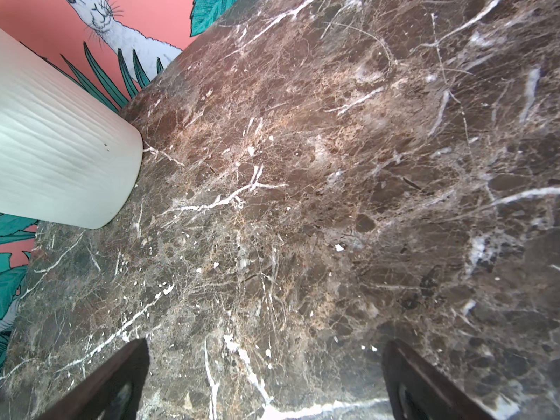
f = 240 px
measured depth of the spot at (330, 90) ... 28.1 cm
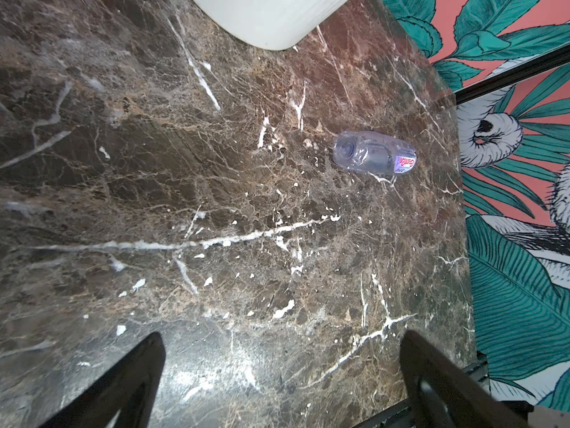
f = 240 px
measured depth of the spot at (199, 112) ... 22.6 cm
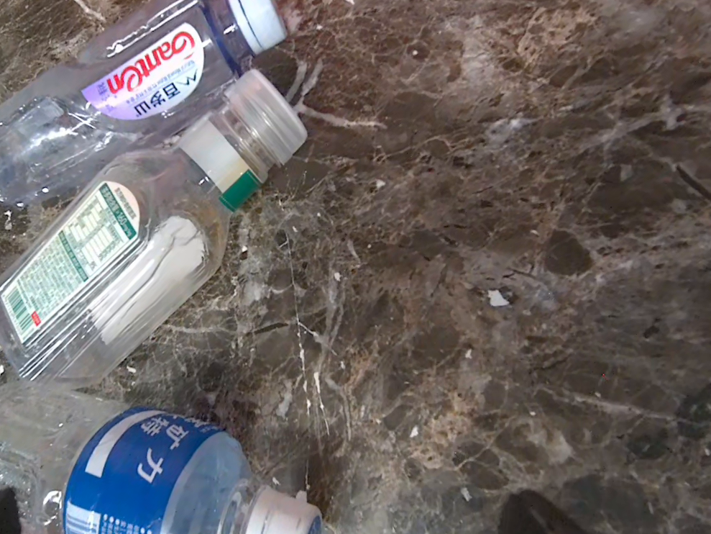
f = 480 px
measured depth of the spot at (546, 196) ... 21.8 cm
